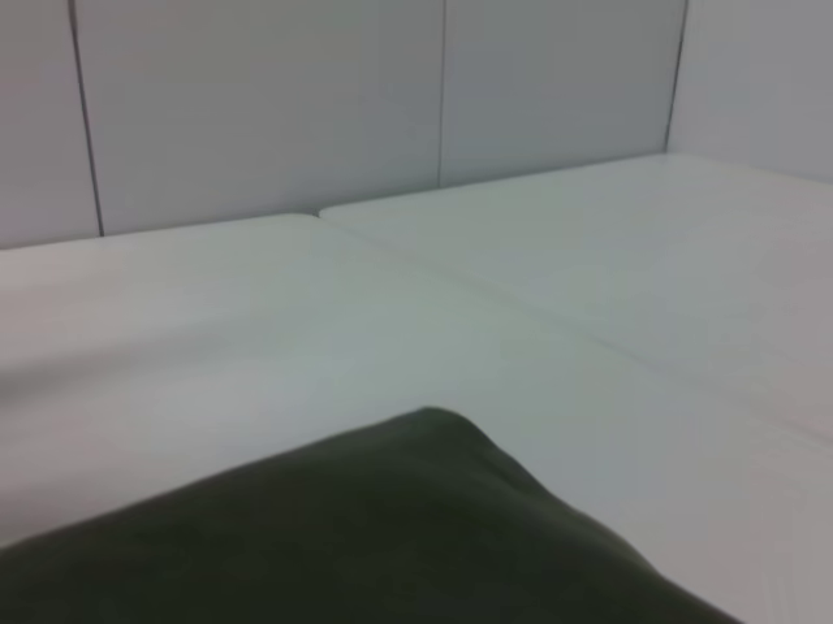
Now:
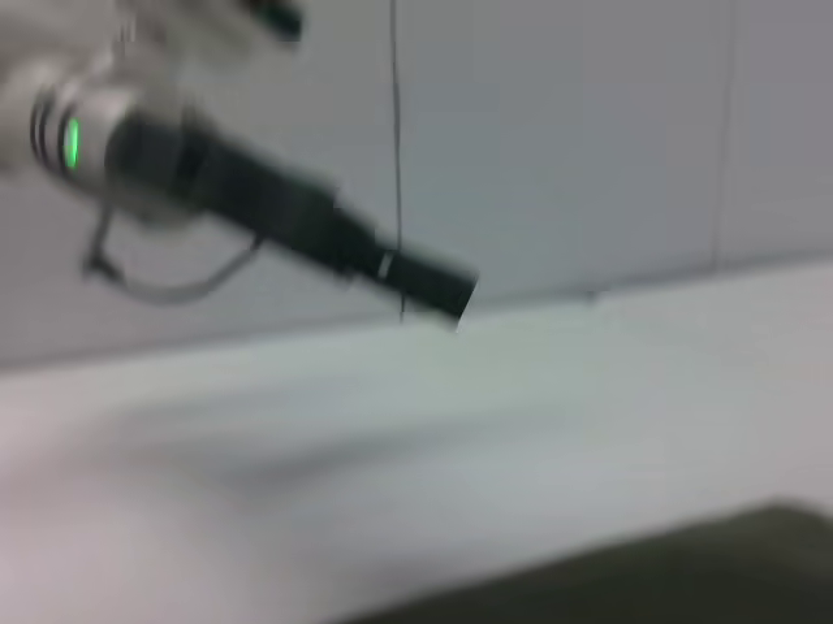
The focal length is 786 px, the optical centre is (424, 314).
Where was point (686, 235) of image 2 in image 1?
[418, 114]
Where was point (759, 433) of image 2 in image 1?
[457, 315]
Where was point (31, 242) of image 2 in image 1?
out of view
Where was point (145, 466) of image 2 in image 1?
out of view
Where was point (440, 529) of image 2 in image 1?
[99, 442]
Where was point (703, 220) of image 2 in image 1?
[435, 98]
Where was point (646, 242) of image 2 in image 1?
[377, 120]
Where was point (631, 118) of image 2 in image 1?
out of view
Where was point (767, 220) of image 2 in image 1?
[497, 100]
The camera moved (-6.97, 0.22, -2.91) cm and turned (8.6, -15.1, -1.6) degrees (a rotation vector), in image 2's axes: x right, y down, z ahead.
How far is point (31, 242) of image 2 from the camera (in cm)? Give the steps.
Same point in image 1: out of view, so can't triangulate
Estimated depth ≈ 70.1 cm
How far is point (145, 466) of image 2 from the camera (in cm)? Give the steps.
Same point in image 1: out of view, so can't triangulate
Estimated depth ≈ 56.9 cm
